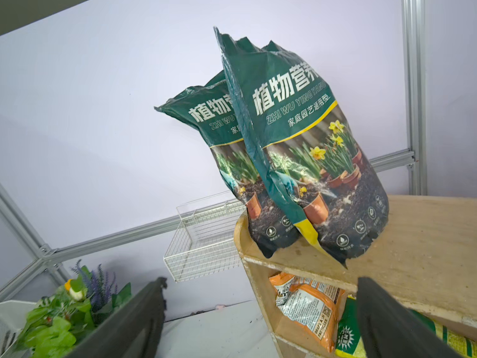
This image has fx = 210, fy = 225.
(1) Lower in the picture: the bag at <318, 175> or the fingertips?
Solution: the fingertips
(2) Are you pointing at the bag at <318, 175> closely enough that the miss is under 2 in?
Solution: no
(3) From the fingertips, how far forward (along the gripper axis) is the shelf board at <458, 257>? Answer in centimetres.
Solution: 13.3
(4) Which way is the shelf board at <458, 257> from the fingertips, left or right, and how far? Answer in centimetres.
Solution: 25.0 to the right
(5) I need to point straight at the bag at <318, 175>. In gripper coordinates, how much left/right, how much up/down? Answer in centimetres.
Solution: 8.1 to the right and 4.7 down
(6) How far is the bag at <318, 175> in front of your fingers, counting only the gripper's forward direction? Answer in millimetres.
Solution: 193
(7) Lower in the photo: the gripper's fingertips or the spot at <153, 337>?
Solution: the spot at <153, 337>
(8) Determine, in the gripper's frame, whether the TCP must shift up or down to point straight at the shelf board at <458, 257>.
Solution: down
